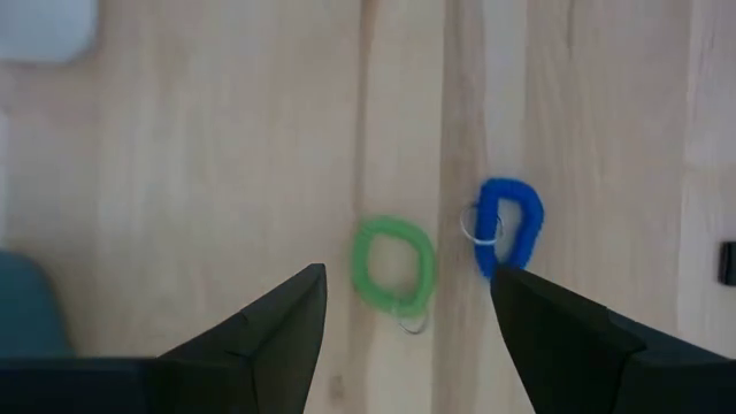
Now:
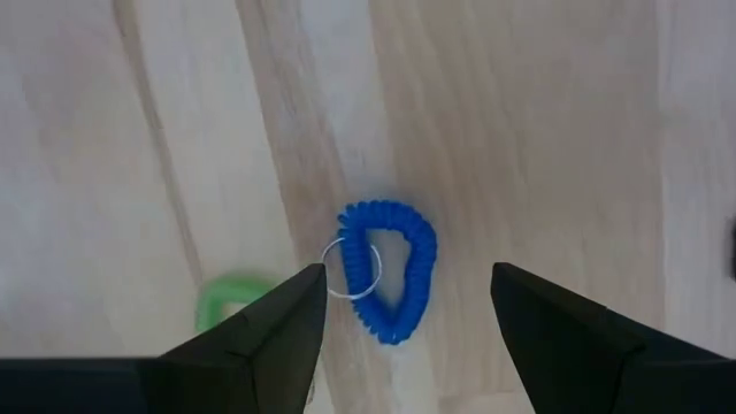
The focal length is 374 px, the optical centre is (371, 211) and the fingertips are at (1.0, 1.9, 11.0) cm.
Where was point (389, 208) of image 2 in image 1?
[516, 186]
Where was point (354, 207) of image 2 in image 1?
[492, 181]
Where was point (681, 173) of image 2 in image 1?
[692, 206]
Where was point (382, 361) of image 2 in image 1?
[483, 303]
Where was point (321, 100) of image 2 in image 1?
[483, 106]
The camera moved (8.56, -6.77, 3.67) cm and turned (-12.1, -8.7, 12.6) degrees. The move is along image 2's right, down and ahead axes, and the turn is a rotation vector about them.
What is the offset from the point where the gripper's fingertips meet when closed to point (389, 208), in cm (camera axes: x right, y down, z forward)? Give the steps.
In image 1: (516, 186)
Lens distortion: small
With the camera's turn undone = (516, 186) rotated by (12.1, 8.7, -12.6) degrees = (575, 57)
Parallax in x = 575 − 389 = 186 px
Pixels from centre = 575 − 371 = 204 px
Depth = (focal length × move right − pixels from centre × move ahead) / parallax = (374 × 8.56 − 204 × 3.67) / 186 = (3201.44 − 748.68) / 186 = 2452.76 / 186 = 13.2 cm
Right of the camera = (x − centre x) × depth / focal length = (389 − 371) × 13.2 / 374 = 0.6 cm
Down from the camera = (y − centre y) × depth / focal length = (208 − 211) × 13.2 / 374 = -0.1 cm
Offset = (right, down, depth) − fingertips = (0.6, -0.1, 13.2) − (1.0, 1.9, 11.0) = (-0.4, -2.0, 2.2) cm
Between the fingers? no
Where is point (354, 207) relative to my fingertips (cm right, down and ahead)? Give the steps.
In image 1: (492, 181)
Lens distortion: small
With the camera's turn undone = (492, 181) rotated by (12.1, 8.7, -12.6) degrees = (546, 59)
Parallax in x = 546 − 354 = 192 px
Pixels from centre = 546 − 371 = 175 px
Depth = (focal length × move right − pixels from centre × move ahead) / parallax = (374 × 8.56 − 175 × 3.67) / 192 = (3201.44 − 642.25) / 192 = 2559.19 / 192 = 13.3 cm
Right of the camera = (x − centre x) × depth / focal length = (354 − 371) × 13.3 / 374 = -0.6 cm
Down from the camera = (y − centre y) × depth / focal length = (207 − 211) × 13.3 / 374 = -0.1 cm
Offset = (right, down, depth) − fingertips = (-0.6, -0.1, 13.3) − (1.0, 1.9, 11.0) = (-1.6, -2.0, 2.3) cm
Between the fingers? no
